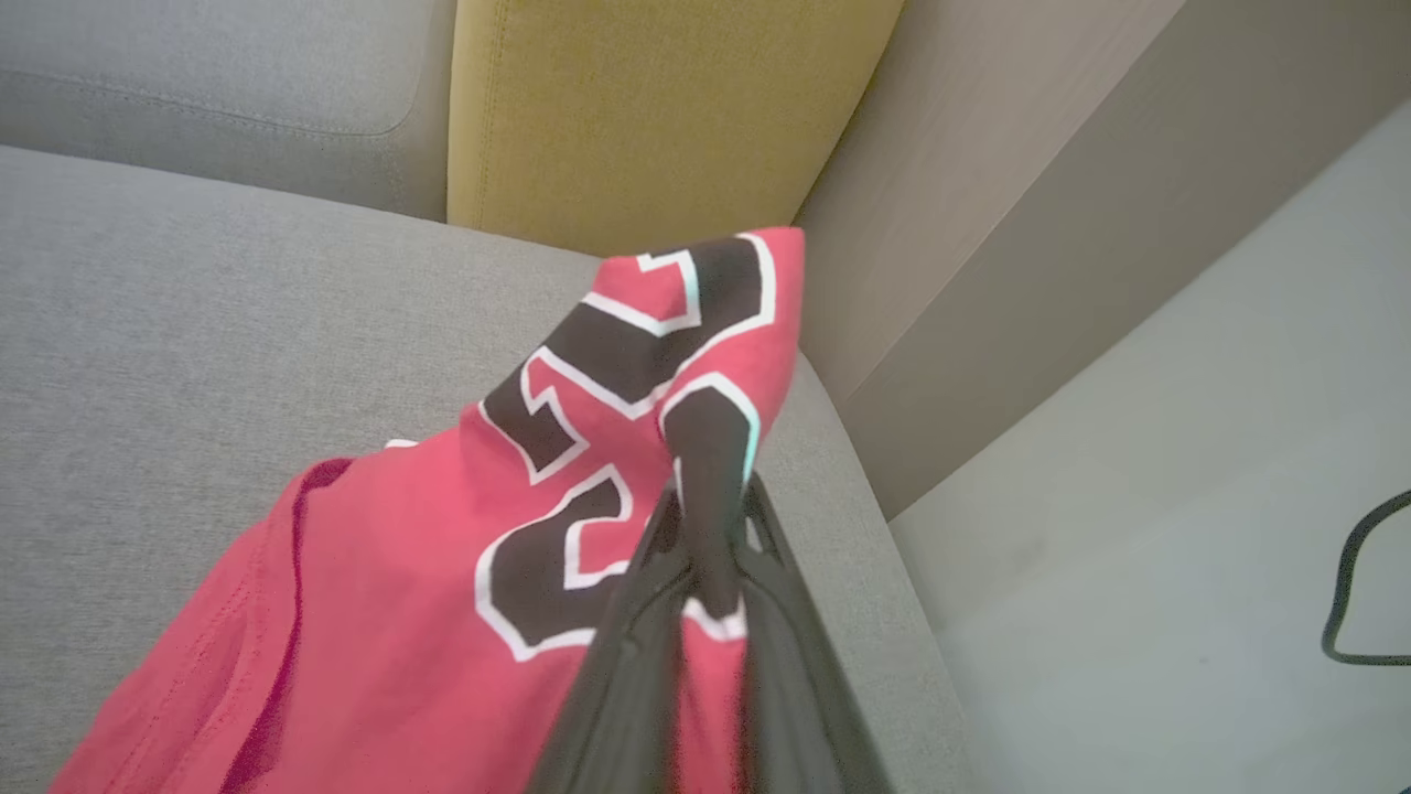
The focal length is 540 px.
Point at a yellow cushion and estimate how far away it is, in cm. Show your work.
Pixel: (648, 111)
Opposite edges: (450, 127), (842, 127)
Apparent size = 842 − 450 = 392 px
Real size ≈ 31.5 cm
Depth = focal length × real size ÷ apparent size = 540 × 31.5 ÷ 392 = 43.4 cm
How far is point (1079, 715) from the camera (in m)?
0.436
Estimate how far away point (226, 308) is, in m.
0.248
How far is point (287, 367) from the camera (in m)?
0.242
